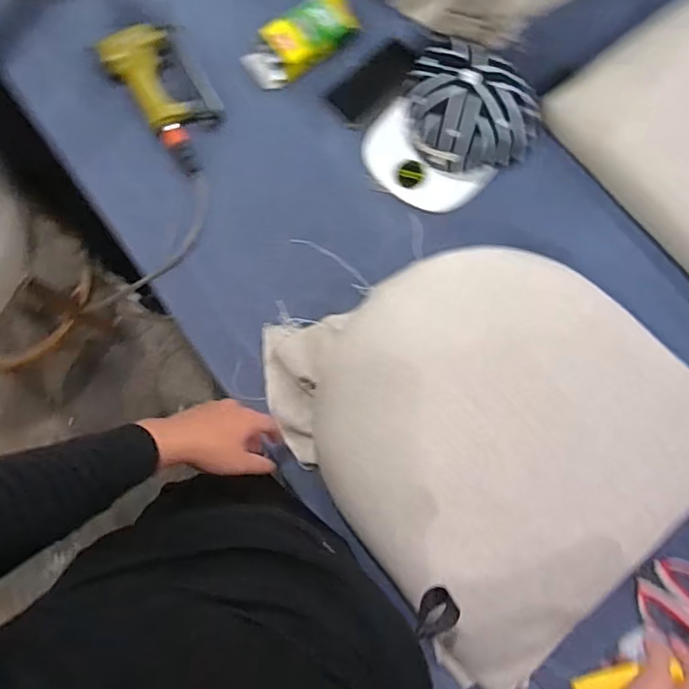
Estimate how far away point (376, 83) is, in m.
0.862
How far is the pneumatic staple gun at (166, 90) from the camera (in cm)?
85.1
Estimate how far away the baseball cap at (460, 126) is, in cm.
79.5
